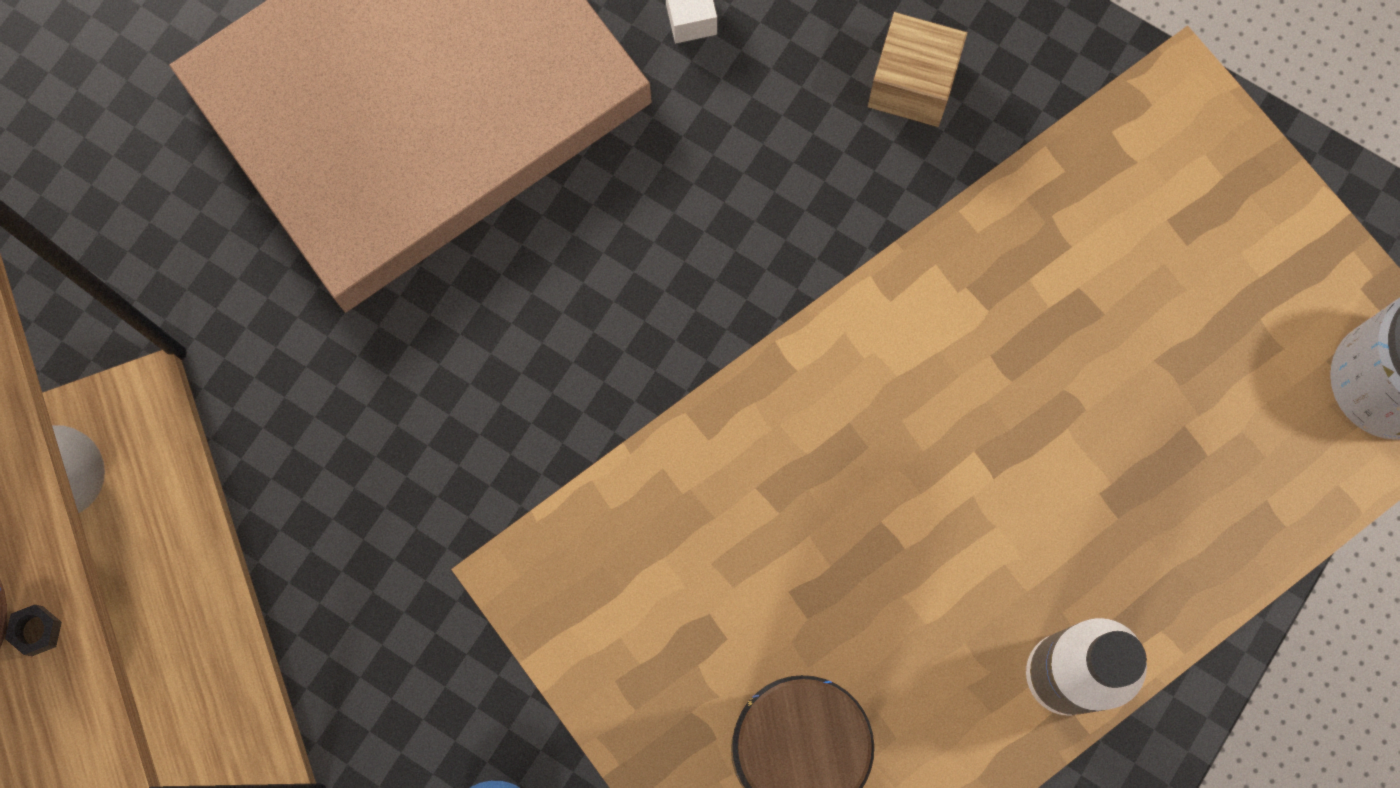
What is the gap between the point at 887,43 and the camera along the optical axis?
1.143 metres

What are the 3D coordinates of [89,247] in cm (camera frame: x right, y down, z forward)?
(-39.9, -9.6, 117.0)

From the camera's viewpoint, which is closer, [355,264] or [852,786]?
[852,786]

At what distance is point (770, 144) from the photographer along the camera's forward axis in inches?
46.47

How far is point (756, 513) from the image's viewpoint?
1.128 meters

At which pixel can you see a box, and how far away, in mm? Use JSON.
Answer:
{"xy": [405, 117], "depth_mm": 1148}

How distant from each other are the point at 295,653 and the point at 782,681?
1.068ft

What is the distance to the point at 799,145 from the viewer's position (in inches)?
46.46

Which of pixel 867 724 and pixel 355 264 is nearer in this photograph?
pixel 867 724

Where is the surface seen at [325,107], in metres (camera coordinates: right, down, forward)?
(-0.241, -0.184, 1.150)

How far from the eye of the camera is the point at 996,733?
1.098 metres

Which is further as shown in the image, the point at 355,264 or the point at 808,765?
the point at 355,264

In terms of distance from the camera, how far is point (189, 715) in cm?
109.0

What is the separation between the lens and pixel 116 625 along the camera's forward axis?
1102 millimetres

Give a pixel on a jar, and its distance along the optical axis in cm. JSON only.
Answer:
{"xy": [802, 737], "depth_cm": 95.6}

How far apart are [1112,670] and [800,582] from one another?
0.225m

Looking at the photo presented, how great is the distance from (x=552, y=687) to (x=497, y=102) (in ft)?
1.224

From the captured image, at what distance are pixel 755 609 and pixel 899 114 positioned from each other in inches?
13.35

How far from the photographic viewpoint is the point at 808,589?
1.118 metres
